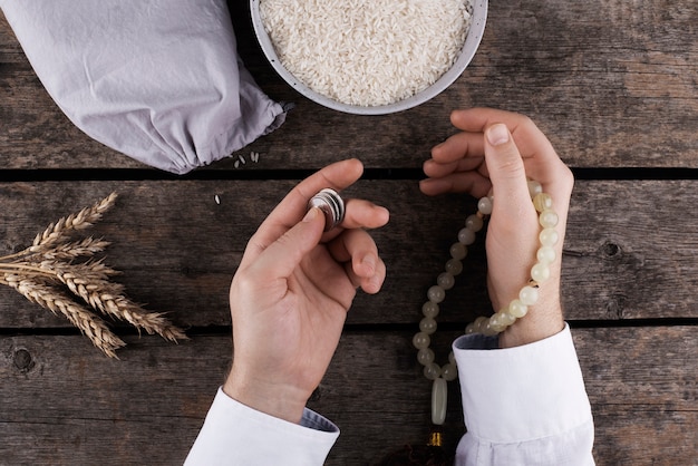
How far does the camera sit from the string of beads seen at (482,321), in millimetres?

775 millimetres.

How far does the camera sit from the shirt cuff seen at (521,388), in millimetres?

725 millimetres.

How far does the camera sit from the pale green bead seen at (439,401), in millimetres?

778 millimetres.

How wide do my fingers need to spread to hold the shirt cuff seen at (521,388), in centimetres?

9.3 centimetres.

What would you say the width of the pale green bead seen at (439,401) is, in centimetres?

1.2 centimetres.

